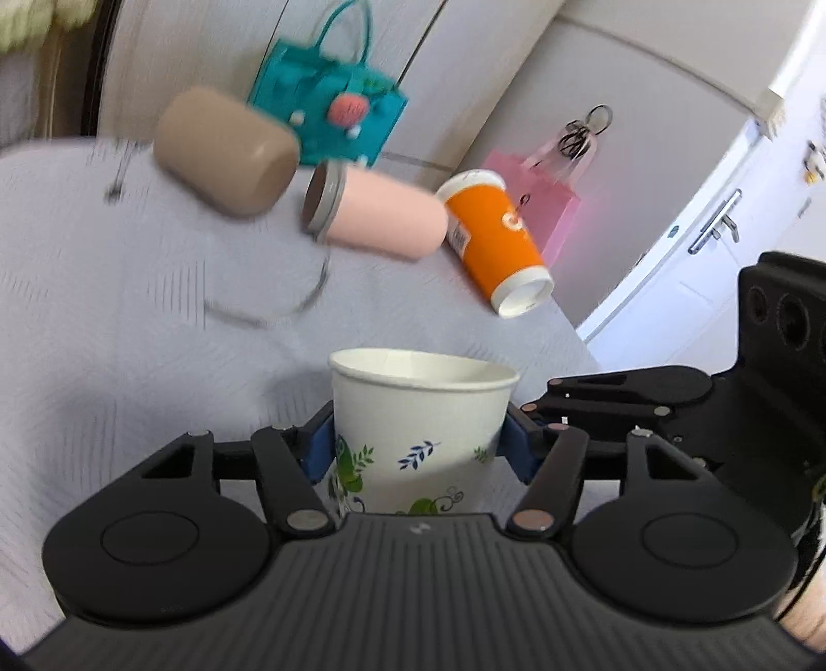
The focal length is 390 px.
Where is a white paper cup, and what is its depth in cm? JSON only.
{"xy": [419, 420], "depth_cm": 10.6}
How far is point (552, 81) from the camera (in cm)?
90.4
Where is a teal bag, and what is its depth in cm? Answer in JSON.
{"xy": [342, 110], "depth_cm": 62.3}
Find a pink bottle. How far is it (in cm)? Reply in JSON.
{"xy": [354, 206], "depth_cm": 26.9}
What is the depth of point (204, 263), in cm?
21.6
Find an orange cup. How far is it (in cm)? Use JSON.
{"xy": [489, 236], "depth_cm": 34.1}
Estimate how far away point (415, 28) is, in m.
0.732
